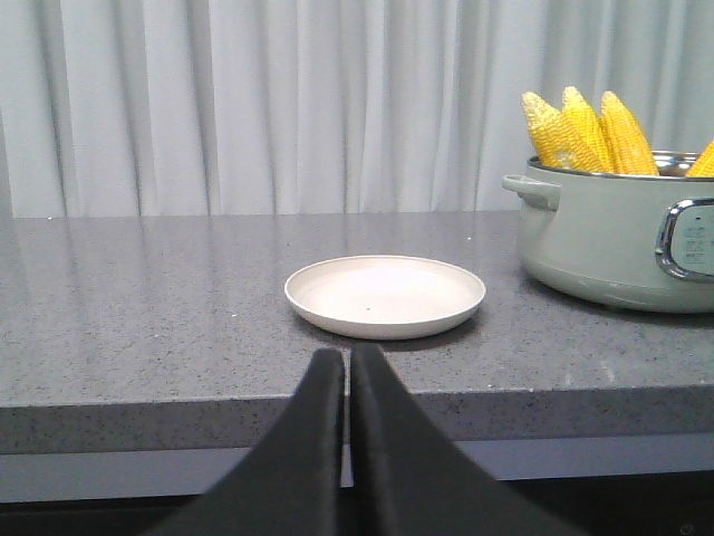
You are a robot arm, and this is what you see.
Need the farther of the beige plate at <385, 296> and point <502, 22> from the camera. point <502, 22>
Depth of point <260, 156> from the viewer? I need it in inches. ~38.8 in
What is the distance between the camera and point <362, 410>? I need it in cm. ~9.0 cm
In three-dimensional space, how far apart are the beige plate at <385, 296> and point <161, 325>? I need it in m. ~0.223 m
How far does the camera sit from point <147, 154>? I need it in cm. ~99.8 cm
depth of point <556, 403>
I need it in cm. ~40.9 cm
